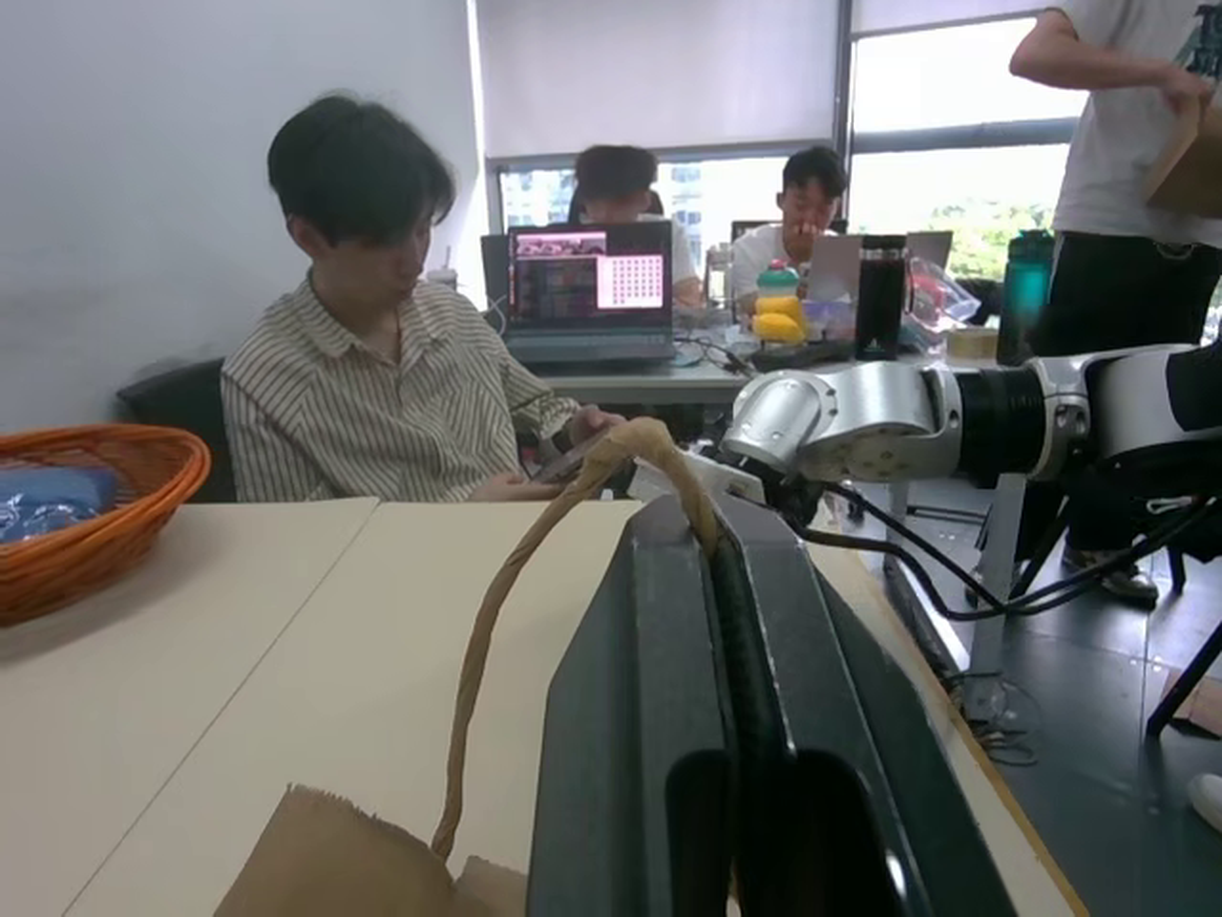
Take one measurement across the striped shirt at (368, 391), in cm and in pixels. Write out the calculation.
Actual span ~ 44.6 cm
Opposite edges: (222, 391), (548, 391)
Apparent span = 548 - 222 = 326 px
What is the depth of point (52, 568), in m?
0.501
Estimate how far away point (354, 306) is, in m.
0.927
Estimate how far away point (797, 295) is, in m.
1.399
